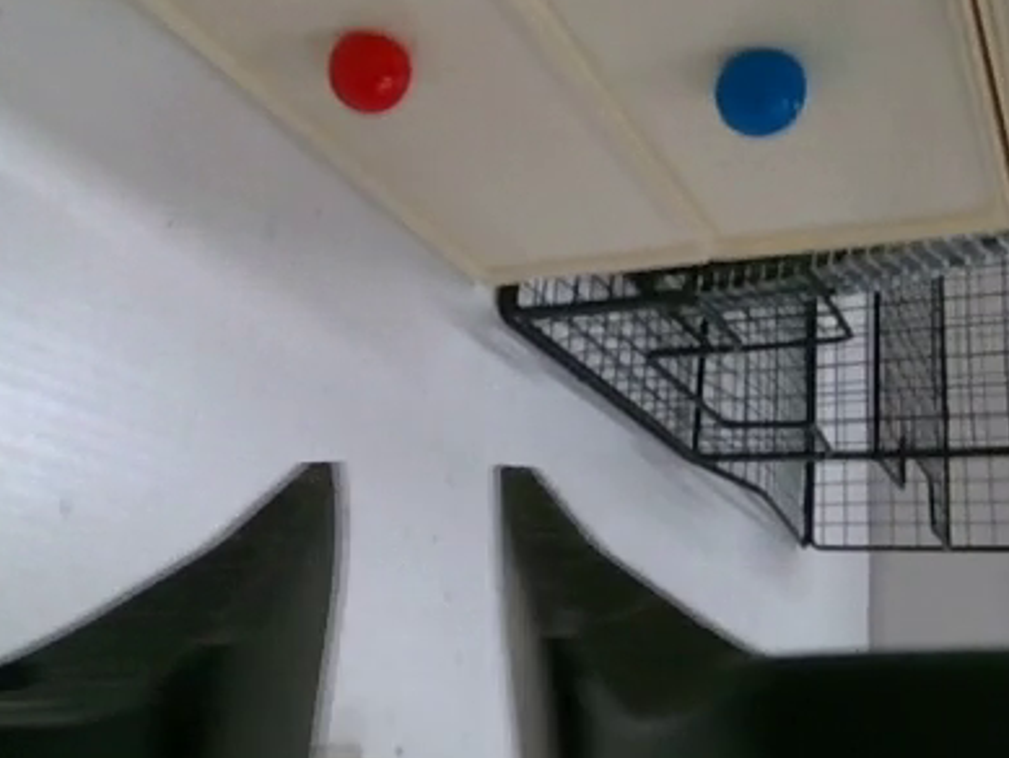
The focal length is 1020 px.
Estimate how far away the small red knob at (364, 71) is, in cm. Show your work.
Real size: about 1.8 cm
Edges: (330, 71), (411, 71)
Apparent size = 411 - 330 = 81 px
Distance = focal length * real size / apparent size = 1020 * 1.8 / 81 = 22.7 cm
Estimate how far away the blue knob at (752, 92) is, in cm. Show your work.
Real size: about 1.9 cm
Edges: (714, 92), (805, 92)
Apparent size = 805 - 714 = 91 px
Distance = focal length * real size / apparent size = 1020 * 1.9 / 91 = 21.3 cm
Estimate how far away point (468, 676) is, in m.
0.32
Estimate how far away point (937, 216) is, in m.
0.26
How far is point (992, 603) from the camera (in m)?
0.78
